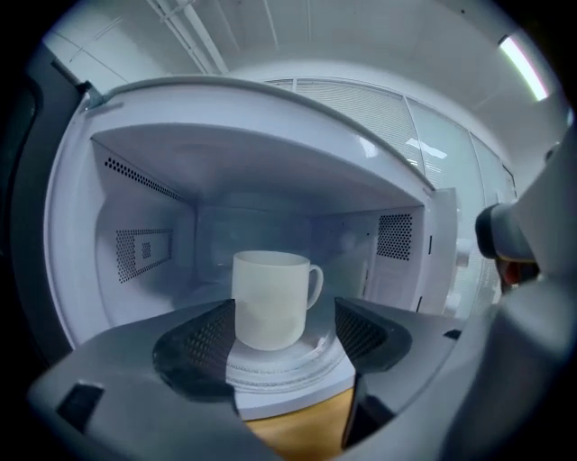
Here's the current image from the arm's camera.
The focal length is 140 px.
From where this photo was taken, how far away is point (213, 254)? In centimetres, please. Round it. I'd estimate 30 cm.
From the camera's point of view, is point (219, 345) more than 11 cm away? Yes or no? No.
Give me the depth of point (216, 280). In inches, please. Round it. About 12 in.
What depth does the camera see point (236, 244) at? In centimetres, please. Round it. It's roughly 32 cm from the lens.
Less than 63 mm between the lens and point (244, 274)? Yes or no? No.
